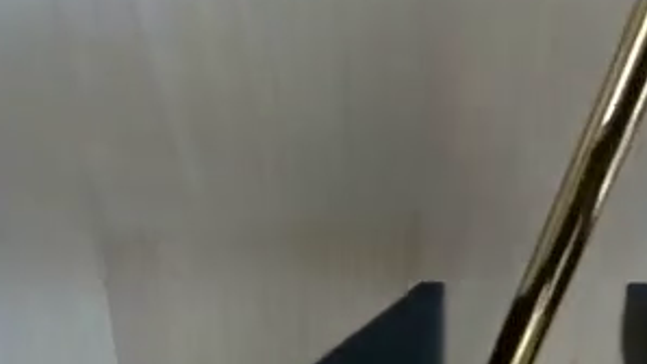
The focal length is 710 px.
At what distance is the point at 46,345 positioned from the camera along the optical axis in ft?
0.380

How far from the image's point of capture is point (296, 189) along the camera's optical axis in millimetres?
108

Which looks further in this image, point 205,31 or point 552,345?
point 552,345

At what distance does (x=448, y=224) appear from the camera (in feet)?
0.366

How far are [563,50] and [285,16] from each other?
0.041 metres

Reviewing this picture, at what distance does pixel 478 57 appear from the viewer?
0.102m

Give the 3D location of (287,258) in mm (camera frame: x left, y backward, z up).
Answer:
(5, -112, -12)

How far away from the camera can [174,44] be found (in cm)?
10.0

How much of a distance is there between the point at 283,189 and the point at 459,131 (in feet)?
0.091

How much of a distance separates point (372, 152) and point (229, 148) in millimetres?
21

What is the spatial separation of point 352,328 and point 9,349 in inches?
2.01

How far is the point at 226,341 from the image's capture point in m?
0.117

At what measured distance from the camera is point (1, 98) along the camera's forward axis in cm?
10.2

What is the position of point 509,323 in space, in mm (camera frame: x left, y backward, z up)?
(-32, -119, -25)

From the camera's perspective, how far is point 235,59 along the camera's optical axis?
0.101 metres

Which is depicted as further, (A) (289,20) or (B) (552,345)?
(B) (552,345)

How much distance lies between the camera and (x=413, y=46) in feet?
0.331

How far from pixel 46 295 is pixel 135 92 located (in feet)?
0.113

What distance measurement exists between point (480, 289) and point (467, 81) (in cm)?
3.6

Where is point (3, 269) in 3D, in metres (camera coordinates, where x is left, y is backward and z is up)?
(0.045, -0.111, -0.013)
